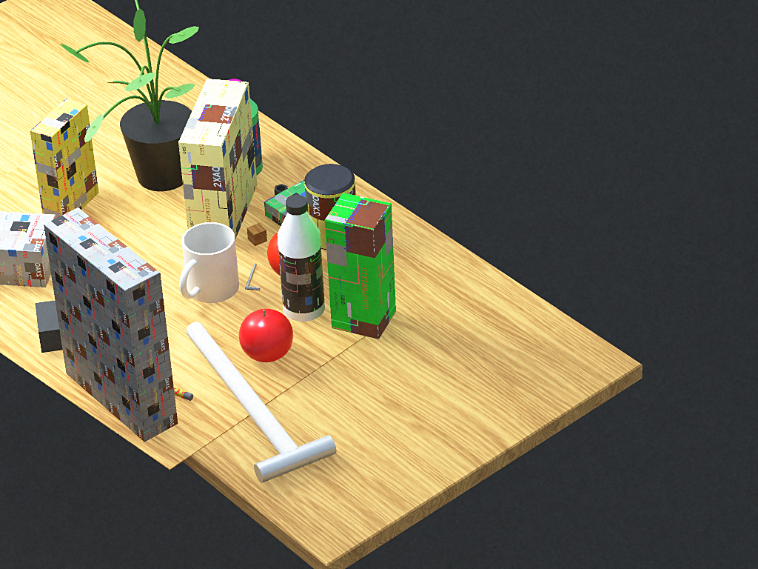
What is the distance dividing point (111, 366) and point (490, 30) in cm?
258.6

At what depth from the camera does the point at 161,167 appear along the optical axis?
3.849m

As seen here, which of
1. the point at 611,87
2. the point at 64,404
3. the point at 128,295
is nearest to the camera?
the point at 128,295

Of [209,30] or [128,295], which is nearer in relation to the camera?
[128,295]

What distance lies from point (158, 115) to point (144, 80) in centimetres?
19.4

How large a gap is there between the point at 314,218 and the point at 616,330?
1390mm

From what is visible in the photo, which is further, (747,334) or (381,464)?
(747,334)

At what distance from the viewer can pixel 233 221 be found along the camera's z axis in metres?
3.760

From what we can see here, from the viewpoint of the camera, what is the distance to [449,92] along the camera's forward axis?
18.513 ft

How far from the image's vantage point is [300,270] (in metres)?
3.571

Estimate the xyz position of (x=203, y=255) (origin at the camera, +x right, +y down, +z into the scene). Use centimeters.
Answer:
(-25.0, -4.2, 361.6)

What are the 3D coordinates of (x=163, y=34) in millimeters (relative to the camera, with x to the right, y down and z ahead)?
(-497, -577, 5871)

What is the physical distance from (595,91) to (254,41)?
804 millimetres

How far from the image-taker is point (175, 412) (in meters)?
3.455

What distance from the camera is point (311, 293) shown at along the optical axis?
360.1 centimetres

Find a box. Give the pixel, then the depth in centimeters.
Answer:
[64,159], 377.3 centimeters

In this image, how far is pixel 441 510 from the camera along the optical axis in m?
4.610

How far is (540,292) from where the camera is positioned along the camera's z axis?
5.087 m
